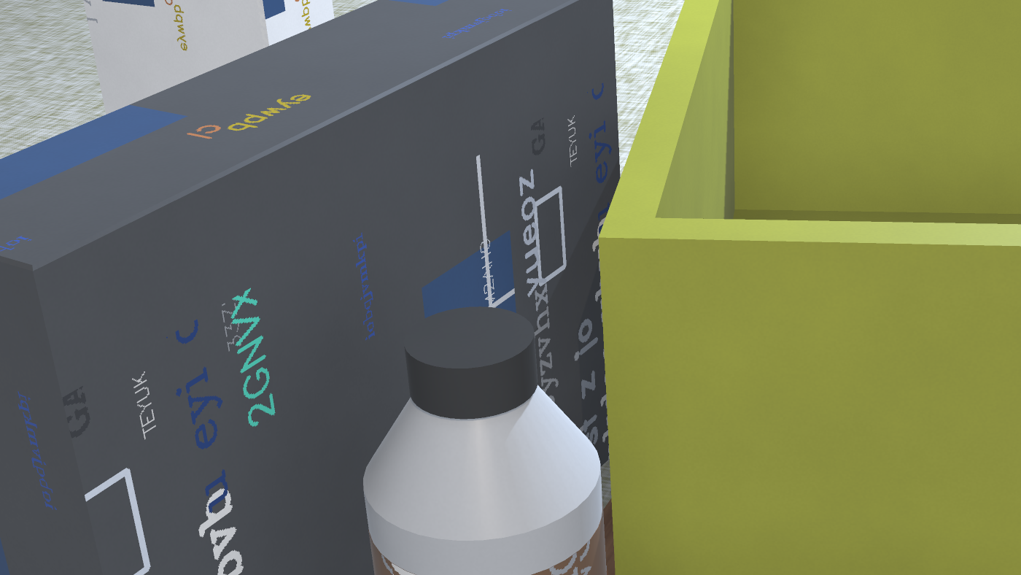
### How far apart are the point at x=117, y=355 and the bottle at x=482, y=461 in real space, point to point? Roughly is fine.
about 8 centimeters

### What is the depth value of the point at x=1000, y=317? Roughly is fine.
about 38 centimeters

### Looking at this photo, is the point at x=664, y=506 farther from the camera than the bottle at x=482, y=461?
yes

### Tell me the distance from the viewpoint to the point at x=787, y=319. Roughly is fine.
about 39 centimeters

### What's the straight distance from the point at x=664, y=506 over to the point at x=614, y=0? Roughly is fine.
about 65 centimeters

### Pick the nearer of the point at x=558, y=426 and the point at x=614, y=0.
the point at x=558, y=426

